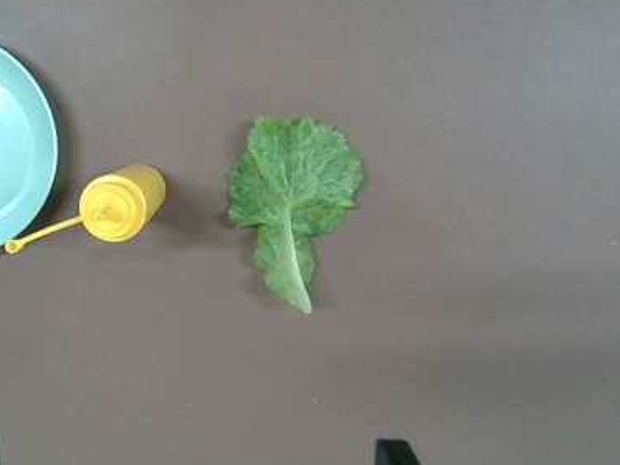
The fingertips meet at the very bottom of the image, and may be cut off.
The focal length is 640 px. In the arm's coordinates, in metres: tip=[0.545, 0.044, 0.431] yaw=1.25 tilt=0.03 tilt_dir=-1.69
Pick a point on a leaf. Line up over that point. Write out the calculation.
Leaf: pixel (295, 181)
Going straight down, the gripper lands at: (232, 229)
Offset right in the image ~ 0.056 m
Offset up in the image ~ 0.045 m
Image right, in the arm's axes = (cos(yaw), sin(yaw)) = (cos(1.25), sin(1.25)) = (0.315, 0.949)
Image up, in the arm's axes = (-sin(yaw), cos(yaw)) = (-0.949, 0.315)
Move = offset right * image right + offset up * image up = 0.056 * (0.315, 0.949) + 0.045 * (-0.949, 0.315) = (-0.025, 0.067) m
Target = tip + move = (0.545, 0.044) + (-0.025, 0.067) = (0.520, 0.111) m
Distance to move = sqrt((-0.025)**2 + 0.067**2) = 0.072 m
Lined up before moving (within 0.02 m)? 0.072 >= 0.02, so no
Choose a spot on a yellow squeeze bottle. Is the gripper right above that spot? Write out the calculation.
Yellow squeeze bottle: pixel (119, 201)
Going straight down, the gripper lands at: (232, 229)
Offset right in the image ~ -0.073 m
Offset up in the image ~ 0.041 m
Image right, in the arm's axes = (cos(yaw), sin(yaw)) = (cos(1.25), sin(1.25)) = (0.315, 0.949)
Image up, in the arm's axes = (-sin(yaw), cos(yaw)) = (-0.949, 0.315)
Move = offset right * image right + offset up * image up = -0.073 * (0.315, 0.949) + 0.041 * (-0.949, 0.315) = (-0.062, -0.056) m
Target = tip + move = (0.545, 0.044) + (-0.062, -0.056) = (0.483, -0.012) m
Distance to move = sqrt((-0.062)**2 + (-0.056)**2) = 0.084 m
Lined up (within 0.02 m)? 0.084 >= 0.02, so no
